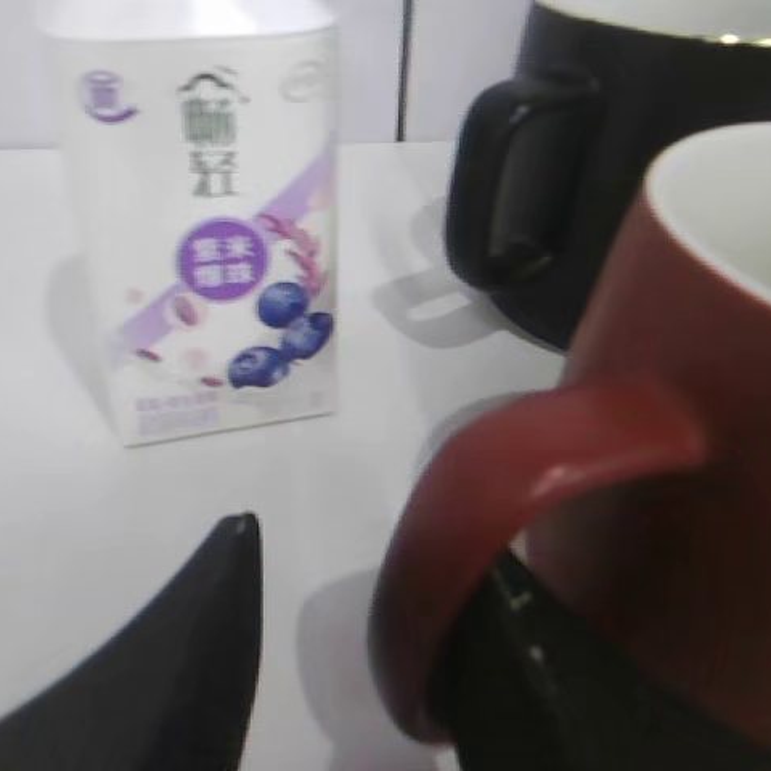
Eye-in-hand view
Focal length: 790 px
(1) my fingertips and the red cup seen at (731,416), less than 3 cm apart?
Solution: no
